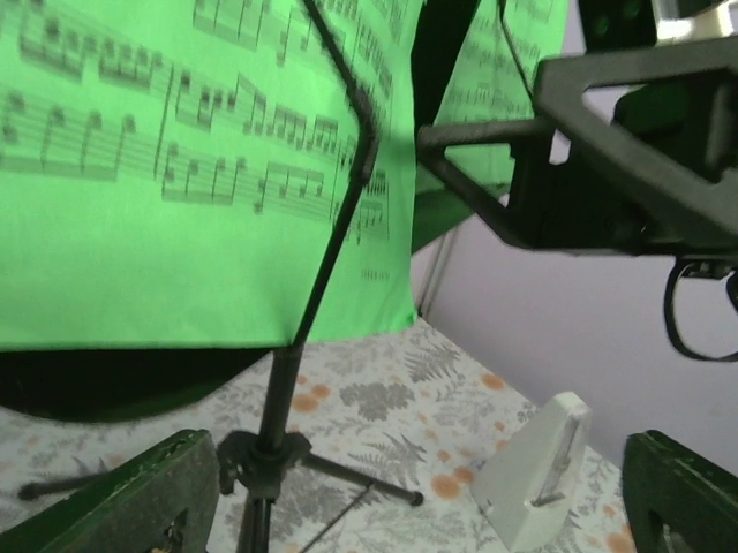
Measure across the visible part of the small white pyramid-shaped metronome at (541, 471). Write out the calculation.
Physical span ≈ 11.4 cm
Edges: (510, 440), (571, 501)
Apparent span = √((571 - 510)² + (501 - 440)²) = 86 px
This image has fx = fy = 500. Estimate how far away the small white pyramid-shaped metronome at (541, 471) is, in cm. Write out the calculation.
Depth = focal length × physical span / apparent span = 500 × 11.4 / 86 = 66.3 cm
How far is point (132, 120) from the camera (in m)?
0.105
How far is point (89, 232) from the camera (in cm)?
10.1
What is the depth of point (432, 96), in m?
0.249
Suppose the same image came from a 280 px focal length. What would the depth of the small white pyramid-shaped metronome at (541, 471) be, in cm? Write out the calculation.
Depth = focal length × physical span / apparent span = 280 × 11.4 / 86 = 37.1 cm
